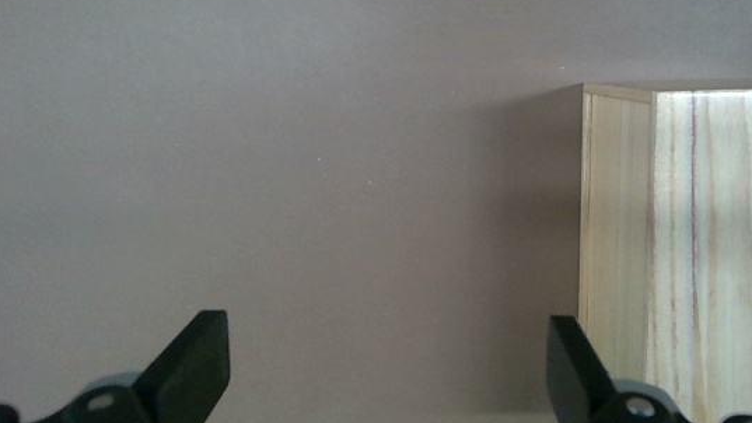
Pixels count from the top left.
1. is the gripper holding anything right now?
No, the gripper is open with nothing held between its fingers.
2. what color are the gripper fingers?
The gripper fingers are black.
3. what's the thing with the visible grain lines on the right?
It looks like a light wooden box or block.
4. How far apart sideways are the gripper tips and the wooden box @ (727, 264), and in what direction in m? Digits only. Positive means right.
+0.253
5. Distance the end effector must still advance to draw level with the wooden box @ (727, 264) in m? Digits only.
0.262
